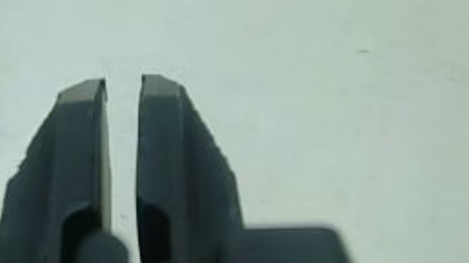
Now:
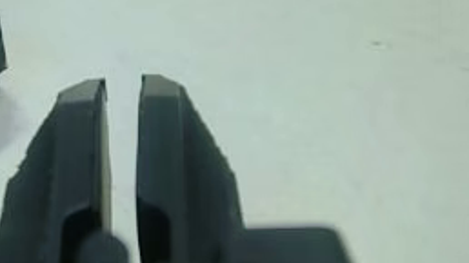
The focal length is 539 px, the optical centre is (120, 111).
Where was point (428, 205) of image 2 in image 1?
[414, 214]
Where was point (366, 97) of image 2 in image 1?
[352, 103]
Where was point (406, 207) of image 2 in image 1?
[392, 216]
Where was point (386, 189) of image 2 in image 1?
[372, 197]
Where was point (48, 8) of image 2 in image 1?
[31, 10]
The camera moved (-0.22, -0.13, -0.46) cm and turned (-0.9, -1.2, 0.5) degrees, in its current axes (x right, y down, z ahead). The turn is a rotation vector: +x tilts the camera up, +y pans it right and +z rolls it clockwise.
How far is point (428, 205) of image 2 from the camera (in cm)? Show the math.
Same point in image 1: (414, 214)
Lens distortion: small
With the camera's turn undone = (414, 214) rotated by (0.9, 1.2, -0.5) degrees = (429, 204)
Parallax in x = 429 - 428 = 1 px, too small to triangulate
Depth by eye ~ 18.4 cm
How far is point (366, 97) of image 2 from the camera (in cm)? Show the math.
Same point in image 1: (352, 103)
Lens distortion: small
With the camera's turn undone = (352, 103) rotated by (0.9, 1.2, -0.5) degrees = (365, 92)
Parallax in y = 92 - 97 = -5 px, too small to triangulate
Depth by eye ~ 22.0 cm
